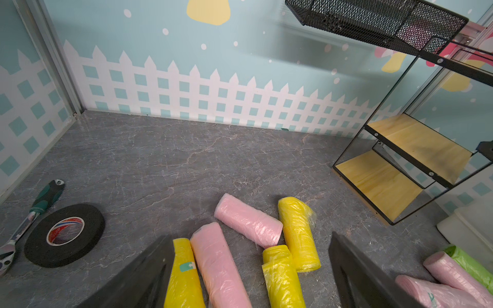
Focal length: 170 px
- Is the gap between the fingertips and the pink roll near (218, 266) smaller than 50 centimeters?
A. No
B. Yes
- B. Yes
- The black tape roll near (63, 236): how far in front of the fingers, along the direction the hand points?
A. 13 centimeters
B. 27 centimeters
- A. 13 centimeters
- How far must you still advance to be level with the yellow roll near (183, 275)?
A. 13 centimeters
B. 8 centimeters
- B. 8 centimeters
- lateral delta fingertips to the black tape roll near (63, 236)
A. left: 30 centimeters
B. right: 30 centimeters
- A. left: 30 centimeters
- Gripper needs to face the yellow roll near (183, 275). What's the shift across and up/down?
A. right: 9 centimeters; up: 18 centimeters
B. left: 9 centimeters; up: 18 centimeters
C. left: 9 centimeters; down: 18 centimeters
D. right: 9 centimeters; down: 18 centimeters
- C. left: 9 centimeters; down: 18 centimeters
